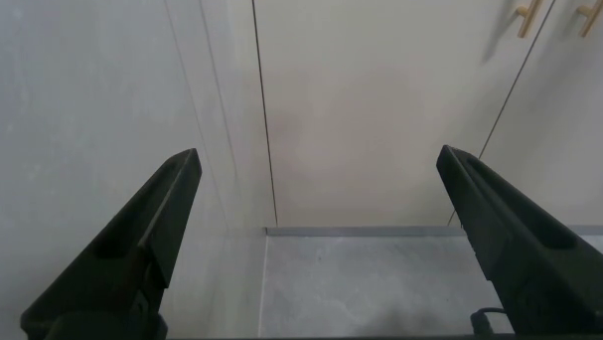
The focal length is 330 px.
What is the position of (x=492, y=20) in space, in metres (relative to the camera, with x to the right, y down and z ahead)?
(0.253, -0.199, 0.429)

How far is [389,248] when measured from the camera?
2.695 ft

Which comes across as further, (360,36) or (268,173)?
(268,173)

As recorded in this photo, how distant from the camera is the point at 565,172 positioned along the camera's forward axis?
0.634 m

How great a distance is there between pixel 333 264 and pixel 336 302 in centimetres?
9.3

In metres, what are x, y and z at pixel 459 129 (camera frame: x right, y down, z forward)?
(0.272, -0.069, 0.558)

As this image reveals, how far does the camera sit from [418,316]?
2.324 feet

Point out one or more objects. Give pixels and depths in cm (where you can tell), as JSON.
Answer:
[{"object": "tiled side wall", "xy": [79, 88]}, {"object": "grey floor", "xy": [368, 277], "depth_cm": 76.9}]

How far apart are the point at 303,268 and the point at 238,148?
0.428m

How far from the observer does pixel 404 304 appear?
0.726 metres

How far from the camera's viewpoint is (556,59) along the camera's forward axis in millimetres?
470

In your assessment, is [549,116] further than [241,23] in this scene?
Yes

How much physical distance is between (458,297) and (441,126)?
425mm

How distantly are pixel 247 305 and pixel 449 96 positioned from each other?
48.7cm

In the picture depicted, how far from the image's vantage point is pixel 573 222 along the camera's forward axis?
0.752 metres

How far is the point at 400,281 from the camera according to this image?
2.499 ft

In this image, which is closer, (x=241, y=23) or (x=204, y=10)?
(x=204, y=10)

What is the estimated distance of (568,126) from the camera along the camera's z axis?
1.828ft
